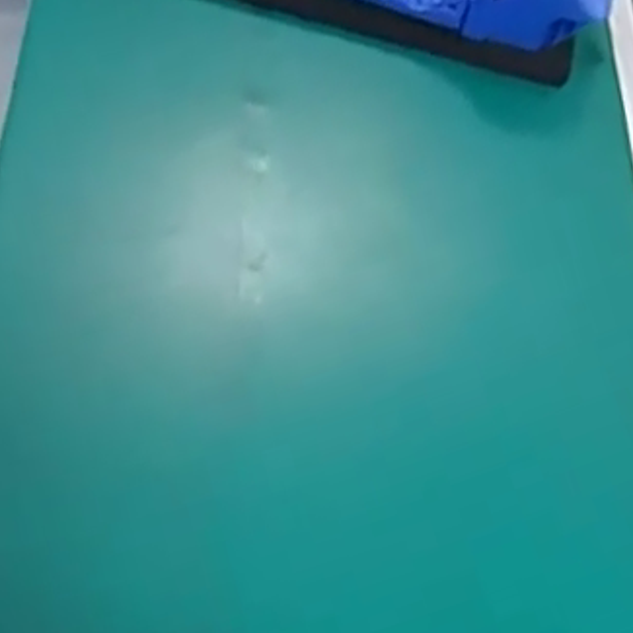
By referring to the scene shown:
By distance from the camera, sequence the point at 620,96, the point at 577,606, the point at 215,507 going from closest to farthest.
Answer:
the point at 577,606
the point at 215,507
the point at 620,96

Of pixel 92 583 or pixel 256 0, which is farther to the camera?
pixel 256 0

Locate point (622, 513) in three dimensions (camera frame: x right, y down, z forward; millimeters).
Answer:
(127, 82, 467)

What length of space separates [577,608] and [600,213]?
19.0cm

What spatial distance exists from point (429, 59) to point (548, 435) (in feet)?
0.64

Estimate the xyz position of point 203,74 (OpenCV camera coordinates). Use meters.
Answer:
(-0.057, -0.121, 0.548)

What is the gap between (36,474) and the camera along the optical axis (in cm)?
49.9

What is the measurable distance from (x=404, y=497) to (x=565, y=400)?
8.5 cm

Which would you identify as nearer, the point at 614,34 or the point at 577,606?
the point at 577,606

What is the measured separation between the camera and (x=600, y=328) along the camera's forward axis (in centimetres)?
51.0

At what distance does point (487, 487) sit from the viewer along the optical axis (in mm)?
499

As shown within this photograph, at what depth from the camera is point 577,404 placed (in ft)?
1.64

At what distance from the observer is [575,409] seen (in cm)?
49.9

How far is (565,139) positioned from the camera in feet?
1.81

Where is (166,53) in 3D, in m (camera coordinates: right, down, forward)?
(-0.075, -0.131, 0.545)

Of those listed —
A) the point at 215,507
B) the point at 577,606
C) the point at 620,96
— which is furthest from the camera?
the point at 620,96

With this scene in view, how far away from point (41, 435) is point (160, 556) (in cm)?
7.9

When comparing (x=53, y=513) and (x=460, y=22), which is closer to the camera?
(x=53, y=513)

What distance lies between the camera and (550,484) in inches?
19.28

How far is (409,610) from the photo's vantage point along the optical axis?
48.2cm

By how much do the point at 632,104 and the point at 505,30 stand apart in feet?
0.25

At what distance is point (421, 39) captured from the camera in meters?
0.56

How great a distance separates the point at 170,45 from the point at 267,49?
49 millimetres
